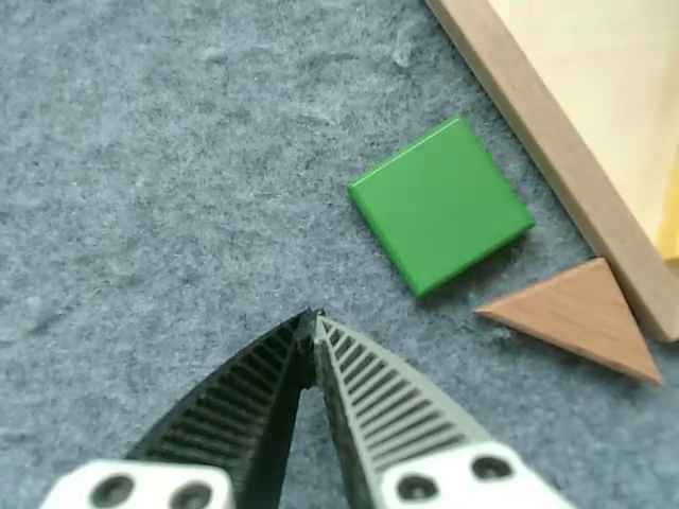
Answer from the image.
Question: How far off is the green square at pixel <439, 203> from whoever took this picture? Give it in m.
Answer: 0.122 metres

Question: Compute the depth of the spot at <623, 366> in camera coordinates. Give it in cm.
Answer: 11.6 centimetres

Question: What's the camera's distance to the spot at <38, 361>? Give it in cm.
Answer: 14.1 centimetres

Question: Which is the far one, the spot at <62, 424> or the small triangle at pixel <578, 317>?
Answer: The spot at <62, 424>

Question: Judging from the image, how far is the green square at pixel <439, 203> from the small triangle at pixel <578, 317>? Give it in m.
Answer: 0.044 metres

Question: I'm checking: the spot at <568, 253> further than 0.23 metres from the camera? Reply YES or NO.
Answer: NO

